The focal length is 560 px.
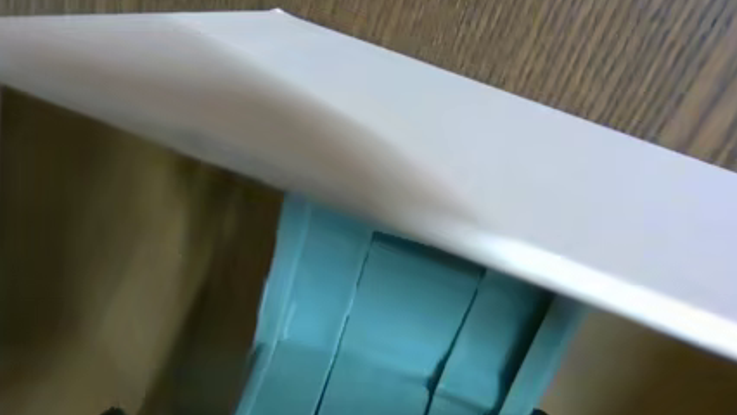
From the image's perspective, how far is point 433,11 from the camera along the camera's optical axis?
0.14m

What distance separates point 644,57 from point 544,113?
28 millimetres

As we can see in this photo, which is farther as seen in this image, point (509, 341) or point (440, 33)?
point (440, 33)

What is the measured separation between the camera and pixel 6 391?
0.08 metres

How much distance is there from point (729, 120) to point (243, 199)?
4.78 inches

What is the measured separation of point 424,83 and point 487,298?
0.165 feet

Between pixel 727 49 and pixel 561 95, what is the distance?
0.112 ft

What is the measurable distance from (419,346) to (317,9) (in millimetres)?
92

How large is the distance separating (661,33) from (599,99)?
18 mm

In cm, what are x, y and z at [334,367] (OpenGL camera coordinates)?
(-0.6, -2.6, -9.1)

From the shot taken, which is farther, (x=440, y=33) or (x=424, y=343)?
(x=440, y=33)

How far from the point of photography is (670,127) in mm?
140

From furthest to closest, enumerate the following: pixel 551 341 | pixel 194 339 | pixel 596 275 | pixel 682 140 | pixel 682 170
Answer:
pixel 194 339 → pixel 682 140 → pixel 682 170 → pixel 551 341 → pixel 596 275

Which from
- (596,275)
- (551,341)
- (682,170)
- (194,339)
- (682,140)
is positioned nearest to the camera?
(596,275)

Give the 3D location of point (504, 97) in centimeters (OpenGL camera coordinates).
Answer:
(3.0, 2.5, -13.3)

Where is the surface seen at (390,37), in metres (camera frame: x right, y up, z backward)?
(0.005, 0.042, -0.143)

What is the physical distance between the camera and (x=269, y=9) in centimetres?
14.5

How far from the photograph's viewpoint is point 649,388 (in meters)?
0.16

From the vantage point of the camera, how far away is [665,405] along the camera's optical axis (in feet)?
0.52

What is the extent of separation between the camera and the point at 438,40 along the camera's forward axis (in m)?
0.14

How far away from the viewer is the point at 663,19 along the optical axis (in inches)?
5.23

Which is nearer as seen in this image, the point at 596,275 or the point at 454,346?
the point at 596,275

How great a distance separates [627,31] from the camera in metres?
0.14
